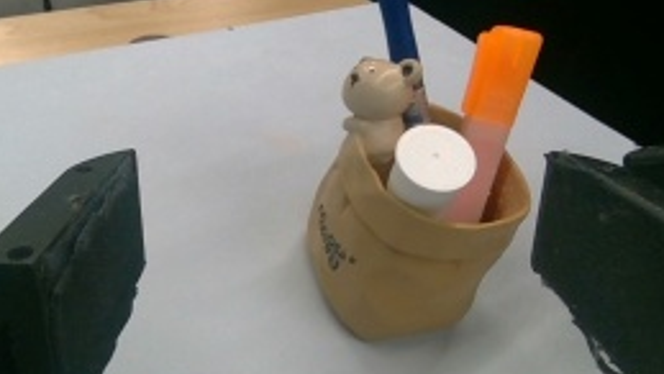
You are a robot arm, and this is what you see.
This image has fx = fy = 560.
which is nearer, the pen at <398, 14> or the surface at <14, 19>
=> The pen at <398, 14>.
